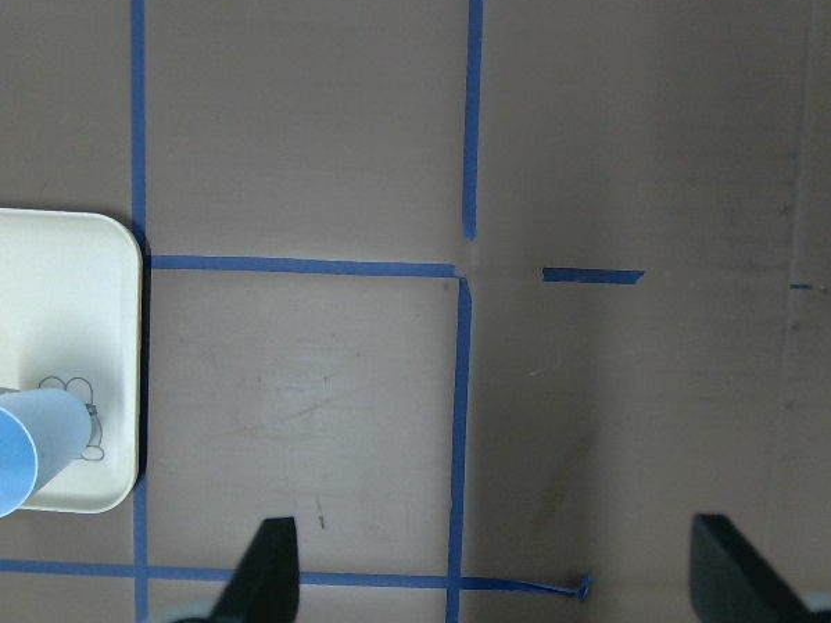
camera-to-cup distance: 419 millimetres
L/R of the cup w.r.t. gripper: left
